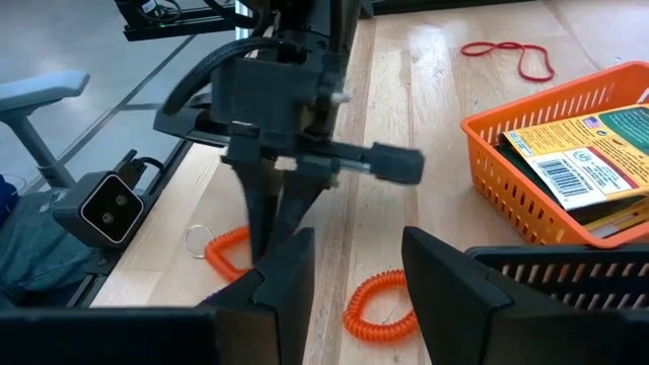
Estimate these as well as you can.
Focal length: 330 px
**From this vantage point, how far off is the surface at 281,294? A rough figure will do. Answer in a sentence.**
In this image, the depth of the surface at 281,294 is roughly 6 centimetres.

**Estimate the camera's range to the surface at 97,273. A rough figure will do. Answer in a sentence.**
The distance between the lens and the surface at 97,273 is 25 centimetres.

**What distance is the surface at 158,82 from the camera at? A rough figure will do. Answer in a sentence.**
The camera depth at the surface at 158,82 is 230 centimetres.

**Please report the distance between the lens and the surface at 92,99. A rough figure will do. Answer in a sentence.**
The depth of the surface at 92,99 is 223 centimetres.

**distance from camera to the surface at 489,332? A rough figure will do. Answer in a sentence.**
The surface at 489,332 is at a depth of 6 centimetres.

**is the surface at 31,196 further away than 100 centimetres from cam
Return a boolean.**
False

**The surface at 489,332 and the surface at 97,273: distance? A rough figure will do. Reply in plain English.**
Straight-line distance, the surface at 489,332 to the surface at 97,273: 29 centimetres.

